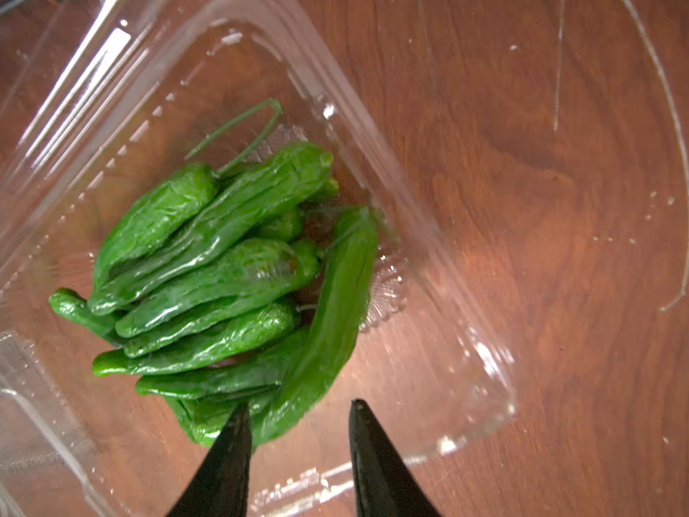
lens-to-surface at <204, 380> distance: 12.4 centimeters.
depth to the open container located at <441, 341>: 14.2 centimeters.
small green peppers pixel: <217, 277>
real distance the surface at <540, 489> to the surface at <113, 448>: 25.5 centimeters.
